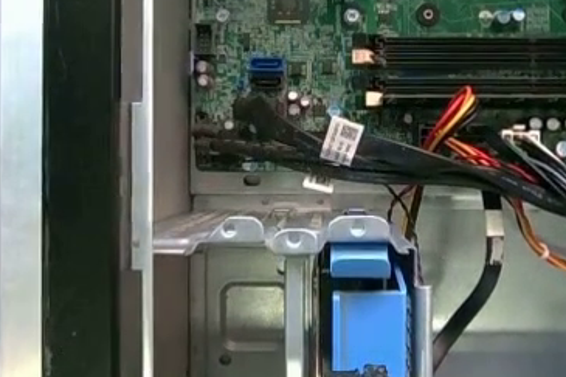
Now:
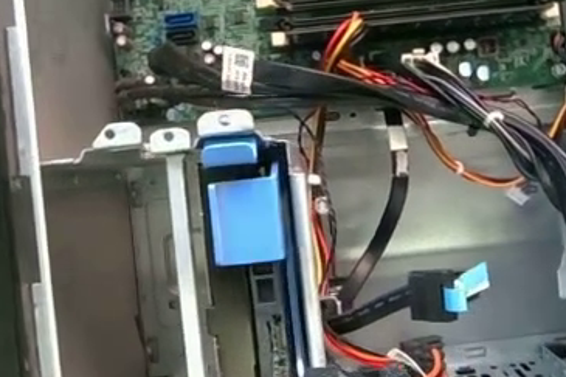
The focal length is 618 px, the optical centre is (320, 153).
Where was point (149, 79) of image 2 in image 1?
[229, 125]
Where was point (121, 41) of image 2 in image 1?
[203, 80]
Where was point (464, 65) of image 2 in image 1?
[562, 145]
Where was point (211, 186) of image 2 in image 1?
[336, 296]
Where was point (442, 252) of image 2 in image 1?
[508, 332]
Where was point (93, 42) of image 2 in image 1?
[175, 83]
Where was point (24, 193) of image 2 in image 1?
[133, 289]
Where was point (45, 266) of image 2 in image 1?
[149, 371]
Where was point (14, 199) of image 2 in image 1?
[123, 296]
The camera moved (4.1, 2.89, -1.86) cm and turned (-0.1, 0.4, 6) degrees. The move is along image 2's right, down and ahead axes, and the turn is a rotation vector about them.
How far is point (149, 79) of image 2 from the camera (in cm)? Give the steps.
Match in image 1: (229, 125)
Lens distortion: small
Corrected for the turn = (229, 125) rotated by (0.1, -0.4, -6) degrees = (222, 134)
Parallax in x = 222 - 149 = 73 px
Pixels from centre = 222 - 320 = -98 px
Depth = (focal length * move right - pixels from centre * move ahead) / parallax = (618 * 4.1 - (-98) * (-1.86)) / 73 = (2533.8 - 182.28) / 73 = 2351.52 / 73 = 32.2 cm
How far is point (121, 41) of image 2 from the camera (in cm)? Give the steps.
Match in image 1: (203, 80)
Lens distortion: small
Corrected for the turn = (203, 80) rotated by (0.1, -0.4, -6) degrees = (191, 92)
Parallax in x = 191 - 121 = 70 px
Pixels from centre = 191 - 320 = -129 px
Depth = (focal length * move right - pixels from centre * move ahead) / parallax = (618 * 4.1 - (-129) * (-1.86)) / 70 = (2533.8 - 239.94) / 70 = 2293.86 / 70 = 32.8 cm
